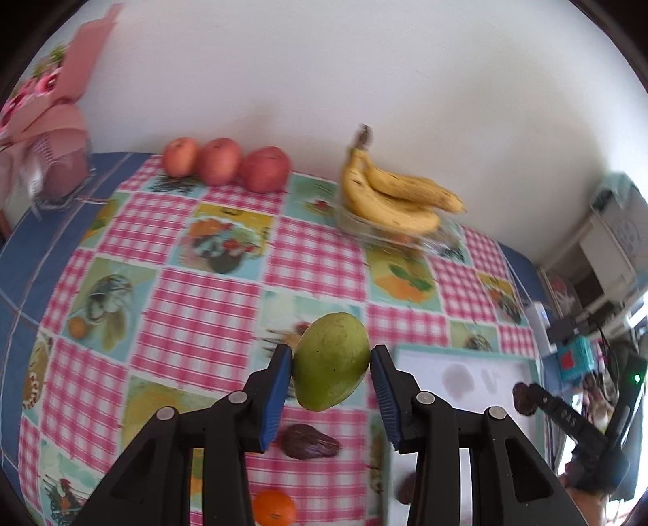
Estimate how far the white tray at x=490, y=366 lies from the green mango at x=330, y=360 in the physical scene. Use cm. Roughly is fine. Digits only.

32

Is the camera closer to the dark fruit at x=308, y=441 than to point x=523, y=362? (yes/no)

Yes.

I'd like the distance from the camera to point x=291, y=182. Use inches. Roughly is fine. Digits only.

16

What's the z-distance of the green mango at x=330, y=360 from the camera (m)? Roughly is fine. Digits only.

0.11

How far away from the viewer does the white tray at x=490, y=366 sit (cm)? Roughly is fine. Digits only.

30

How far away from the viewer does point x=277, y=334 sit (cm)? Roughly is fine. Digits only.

25

